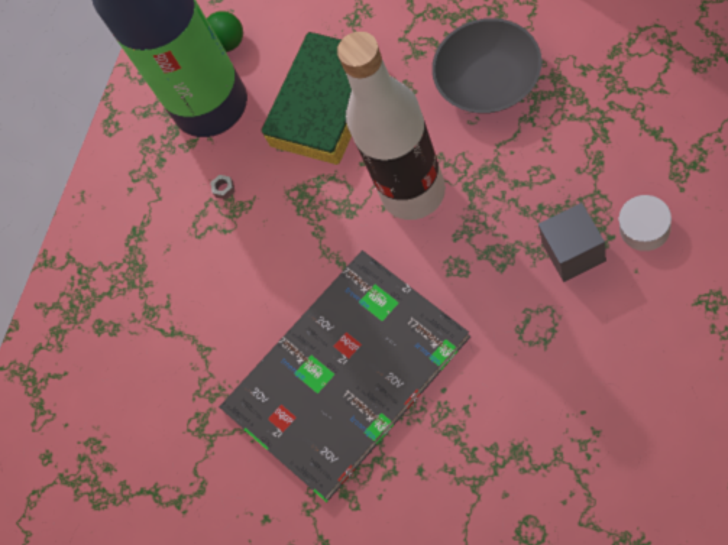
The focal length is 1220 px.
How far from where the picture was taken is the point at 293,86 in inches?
45.00

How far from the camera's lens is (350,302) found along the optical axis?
41.84 inches

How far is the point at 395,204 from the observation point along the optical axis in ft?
3.514

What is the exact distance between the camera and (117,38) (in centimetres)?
104.1

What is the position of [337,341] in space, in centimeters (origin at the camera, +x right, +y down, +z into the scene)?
(-2.2, 6.0, 105.1)

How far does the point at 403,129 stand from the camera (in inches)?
38.01

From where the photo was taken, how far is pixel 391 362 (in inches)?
40.68

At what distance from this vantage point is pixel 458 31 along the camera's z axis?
113.2 cm

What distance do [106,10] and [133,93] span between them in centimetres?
21.0

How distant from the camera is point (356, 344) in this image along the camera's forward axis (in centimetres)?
104.6

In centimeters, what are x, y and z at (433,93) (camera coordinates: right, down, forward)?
(6.5, -16.8, 114.3)

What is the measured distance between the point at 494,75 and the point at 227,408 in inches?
15.36

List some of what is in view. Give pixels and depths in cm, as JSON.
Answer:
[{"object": "cube", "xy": [572, 242], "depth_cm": 100.9}, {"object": "sponge", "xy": [311, 103], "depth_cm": 113.1}, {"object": "ball", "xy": [226, 29], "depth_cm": 117.8}, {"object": "book", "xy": [345, 373], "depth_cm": 103.8}]

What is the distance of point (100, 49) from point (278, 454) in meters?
1.169
